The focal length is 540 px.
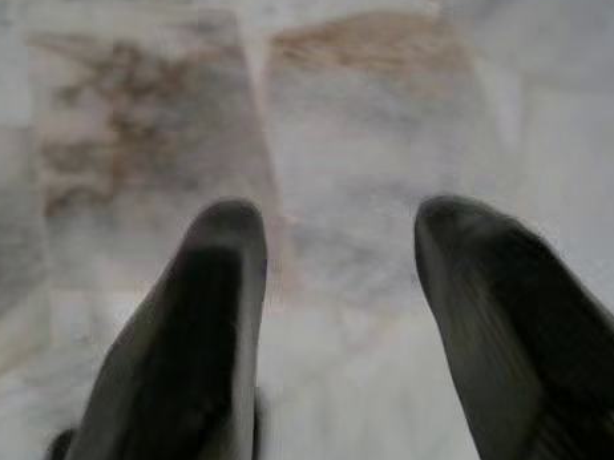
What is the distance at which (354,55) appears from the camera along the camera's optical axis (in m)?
0.80

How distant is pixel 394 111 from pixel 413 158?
0.08 m

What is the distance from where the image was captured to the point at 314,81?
78.9cm

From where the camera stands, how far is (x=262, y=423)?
26.65 inches

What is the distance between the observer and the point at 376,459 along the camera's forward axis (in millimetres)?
673

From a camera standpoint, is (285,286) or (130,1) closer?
(285,286)

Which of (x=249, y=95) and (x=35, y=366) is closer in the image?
(x=35, y=366)

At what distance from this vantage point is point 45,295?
69.7cm

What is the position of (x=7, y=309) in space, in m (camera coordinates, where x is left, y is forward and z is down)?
(0.393, 0.693, 0.104)

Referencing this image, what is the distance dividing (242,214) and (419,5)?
32.94 inches

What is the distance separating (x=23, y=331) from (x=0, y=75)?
1.312ft

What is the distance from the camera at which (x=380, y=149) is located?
0.77 m

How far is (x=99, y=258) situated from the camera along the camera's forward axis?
2.324 feet

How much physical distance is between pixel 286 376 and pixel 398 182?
30.0 cm

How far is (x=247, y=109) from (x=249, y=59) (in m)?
0.09

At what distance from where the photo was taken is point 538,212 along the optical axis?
778 mm

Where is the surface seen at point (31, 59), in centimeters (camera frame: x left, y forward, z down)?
(42.9, 79.7, -26.5)

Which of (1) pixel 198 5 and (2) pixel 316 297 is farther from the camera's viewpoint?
(1) pixel 198 5

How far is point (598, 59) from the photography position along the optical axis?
82.6 centimetres

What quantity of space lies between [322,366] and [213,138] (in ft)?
1.13

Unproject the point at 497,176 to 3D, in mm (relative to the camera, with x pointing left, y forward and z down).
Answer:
(-273, 779, -78)
